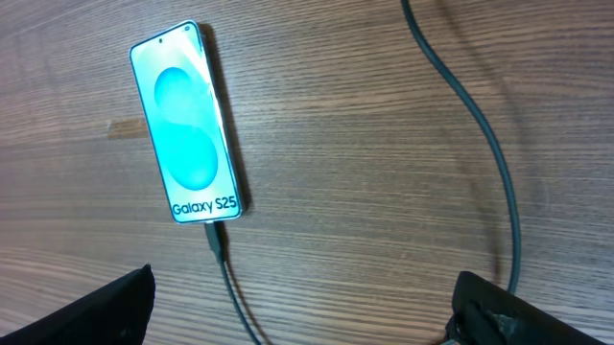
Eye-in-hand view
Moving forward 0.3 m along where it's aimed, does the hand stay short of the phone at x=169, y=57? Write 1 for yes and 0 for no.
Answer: 0
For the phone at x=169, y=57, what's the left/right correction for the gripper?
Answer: Should be 0.101 m to the left.
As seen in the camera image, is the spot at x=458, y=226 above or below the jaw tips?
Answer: The spot at x=458, y=226 appears above the jaw tips in the camera image.
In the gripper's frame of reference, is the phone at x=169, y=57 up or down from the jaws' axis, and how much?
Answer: You'd move 0.053 m up.
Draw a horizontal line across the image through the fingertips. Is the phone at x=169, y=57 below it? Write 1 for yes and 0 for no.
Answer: 0.
